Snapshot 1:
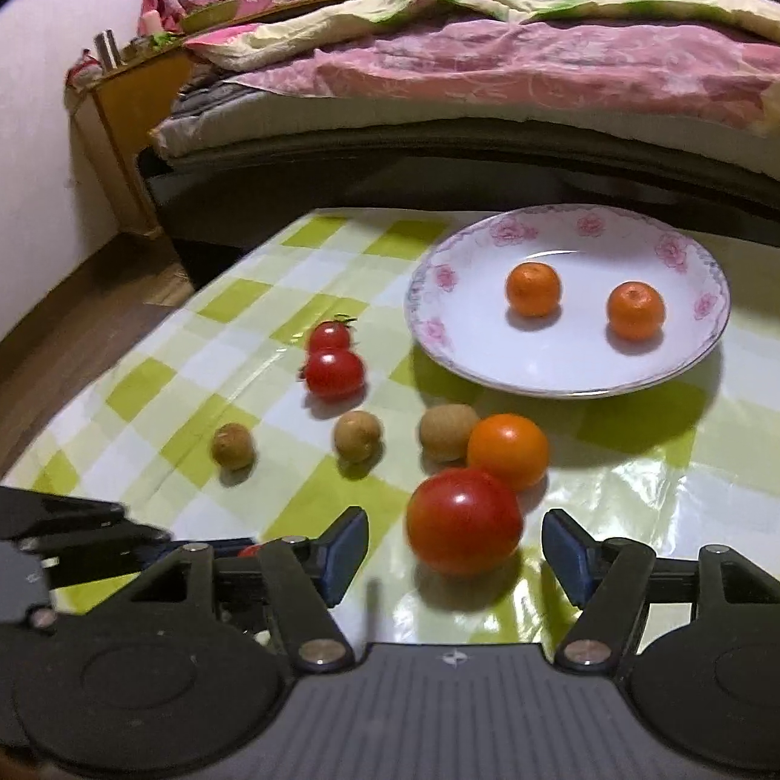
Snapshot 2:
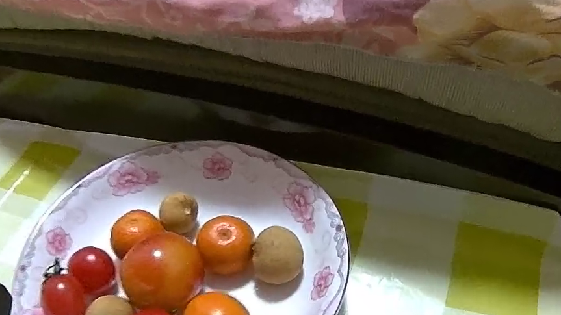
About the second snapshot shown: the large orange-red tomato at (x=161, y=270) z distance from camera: 9.1 inches
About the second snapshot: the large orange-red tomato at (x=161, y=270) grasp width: 1.5 inches
